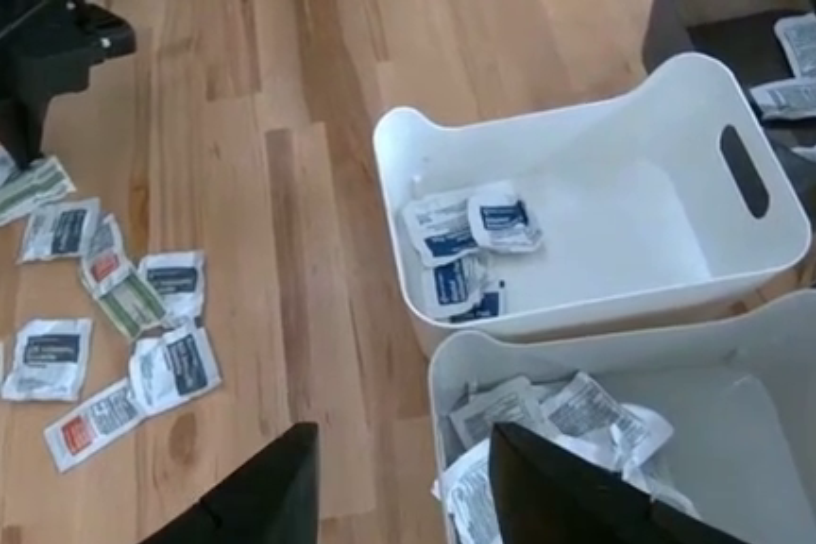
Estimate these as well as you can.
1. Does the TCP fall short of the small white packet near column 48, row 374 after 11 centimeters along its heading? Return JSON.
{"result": true}
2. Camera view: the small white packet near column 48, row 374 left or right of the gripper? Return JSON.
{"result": "left"}
